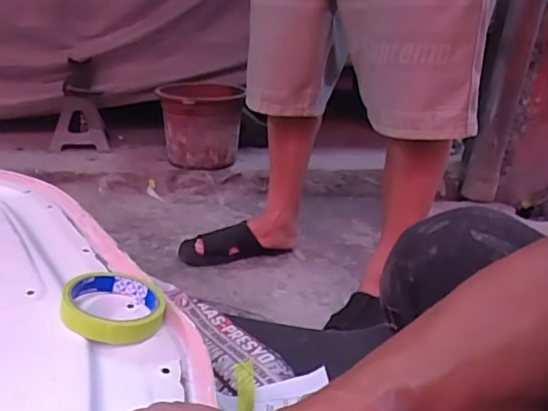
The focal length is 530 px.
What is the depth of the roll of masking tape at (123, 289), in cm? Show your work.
Edges: (60, 308), (165, 308)
True size ≈ 9.6 cm
Apparent size = 165 − 60 = 105 px
Depth = focal length × true size / apparent size = 530 × 9.6 / 105 = 48.5 cm
